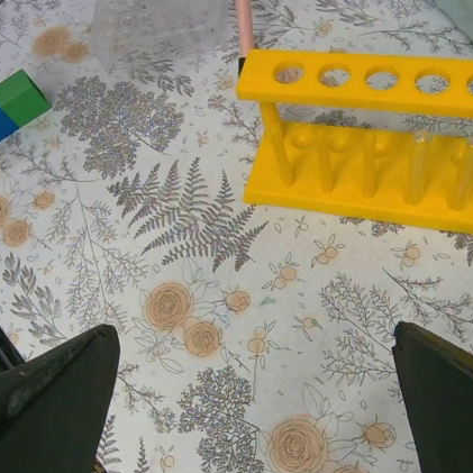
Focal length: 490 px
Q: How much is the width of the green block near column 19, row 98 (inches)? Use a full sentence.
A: From the image, the width of the green block near column 19, row 98 is estimated at 1.6 in.
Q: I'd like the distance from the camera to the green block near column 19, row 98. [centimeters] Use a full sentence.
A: The z-distance from the camera to the green block near column 19, row 98 is 47.4 cm.
